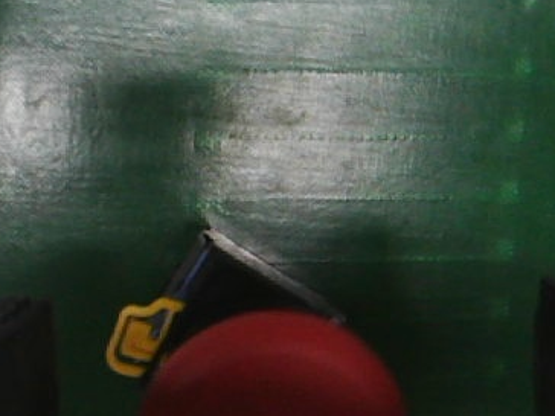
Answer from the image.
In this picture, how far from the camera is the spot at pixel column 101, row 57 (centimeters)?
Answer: Close to 17 centimeters.
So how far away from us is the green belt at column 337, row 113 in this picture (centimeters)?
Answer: Roughly 18 centimeters from the viewpoint.
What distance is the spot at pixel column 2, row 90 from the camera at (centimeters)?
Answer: About 16 centimeters.
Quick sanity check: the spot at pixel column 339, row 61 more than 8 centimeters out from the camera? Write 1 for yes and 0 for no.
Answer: 1
